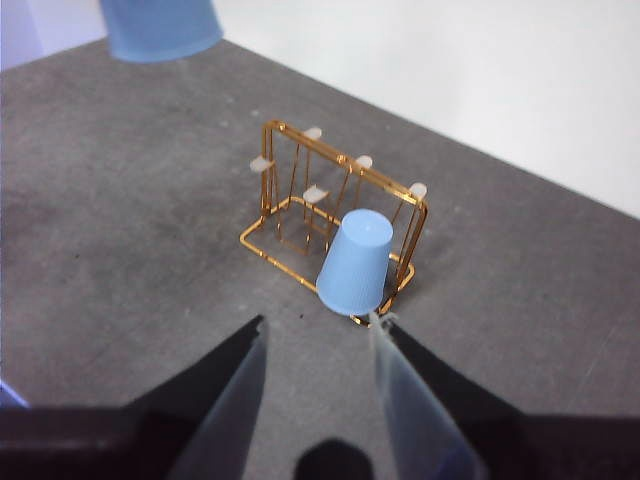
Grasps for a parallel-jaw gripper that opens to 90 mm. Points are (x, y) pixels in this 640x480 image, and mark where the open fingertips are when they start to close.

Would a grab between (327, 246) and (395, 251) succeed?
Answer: Yes

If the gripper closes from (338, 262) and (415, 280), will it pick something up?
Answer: No

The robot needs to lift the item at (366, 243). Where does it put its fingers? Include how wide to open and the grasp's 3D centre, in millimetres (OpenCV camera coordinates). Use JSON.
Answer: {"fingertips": [[324, 242], [398, 263]], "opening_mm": 82, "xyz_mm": [36, 16, 488]}

